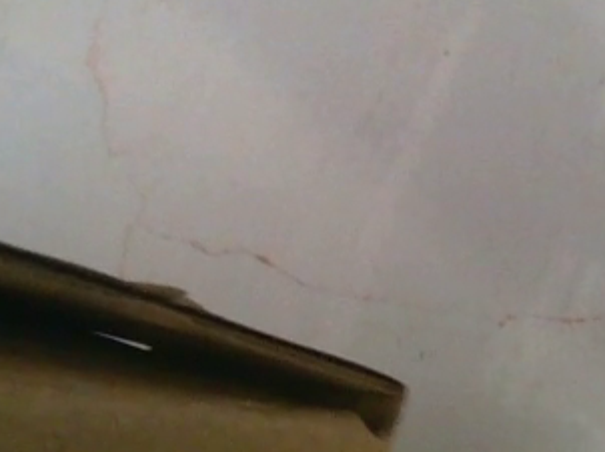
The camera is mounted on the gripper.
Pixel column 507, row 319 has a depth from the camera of 0.119 m.
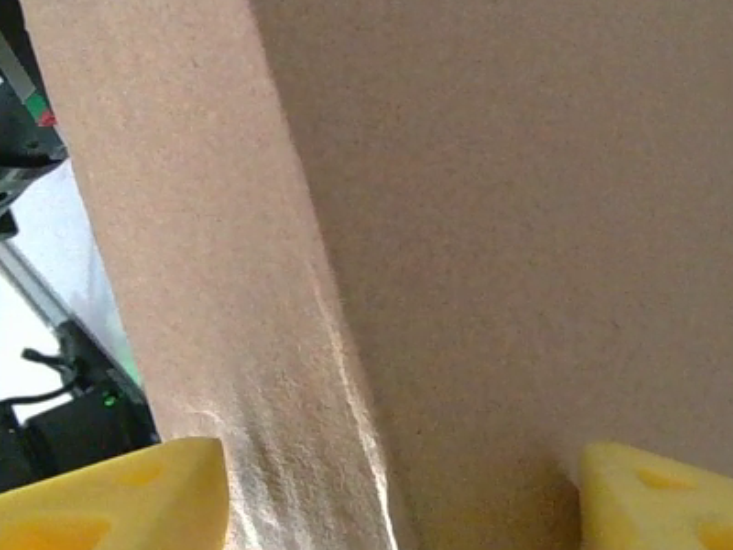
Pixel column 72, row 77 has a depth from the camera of 0.111 m.
